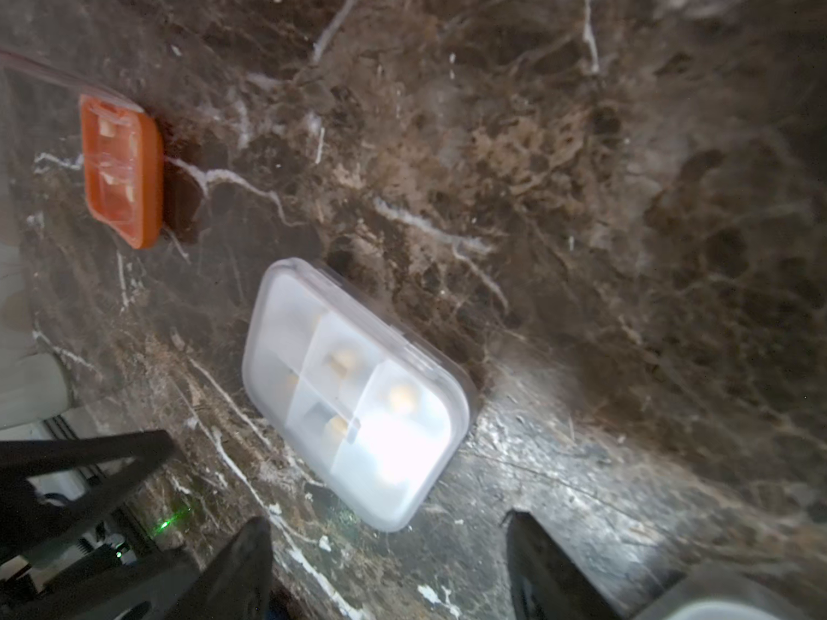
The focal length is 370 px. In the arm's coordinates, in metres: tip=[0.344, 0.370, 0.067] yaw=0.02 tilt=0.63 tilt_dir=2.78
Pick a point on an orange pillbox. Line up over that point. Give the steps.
Orange pillbox: pixel (123, 170)
Spot straight below the gripper: (446, 468)
Offset right in the picture ≈ -0.199 m
Offset up in the picture ≈ 0.100 m
Picture right, in the arm's axes = (cos(yaw), sin(yaw)) = (cos(0.02), sin(0.02)) = (1.000, 0.020)
Picture up, in the arm's axes = (-sin(yaw), cos(yaw)) = (-0.020, 1.000)
Move = offset right × picture right + offset up × picture up = -0.199 × (1.000, 0.020) + 0.100 × (-0.020, 1.000) = (-0.201, 0.096) m
New position = tip + move = (0.344, 0.370) + (-0.201, 0.096) = (0.143, 0.466) m
Length of the move = √((-0.201)² + 0.096²) = 0.223 m
Already lined up (within 0.02 m)? 0.223 ≥ 0.02, so no
